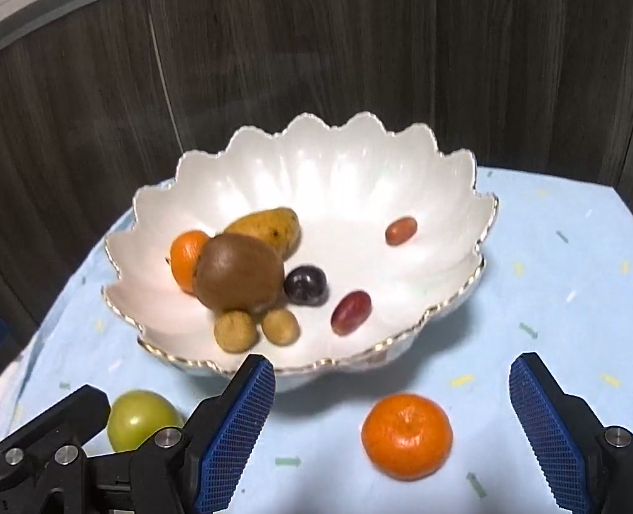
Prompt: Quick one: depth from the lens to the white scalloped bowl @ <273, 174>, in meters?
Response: 0.370m.

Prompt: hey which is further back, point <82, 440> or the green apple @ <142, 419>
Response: The green apple @ <142, 419>.

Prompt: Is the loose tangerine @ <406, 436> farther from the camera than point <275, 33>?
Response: No.

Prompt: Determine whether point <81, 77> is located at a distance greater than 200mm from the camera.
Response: Yes.

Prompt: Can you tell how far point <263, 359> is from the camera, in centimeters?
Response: 11.5cm.

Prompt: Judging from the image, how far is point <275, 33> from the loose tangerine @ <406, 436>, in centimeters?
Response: 51.9cm.

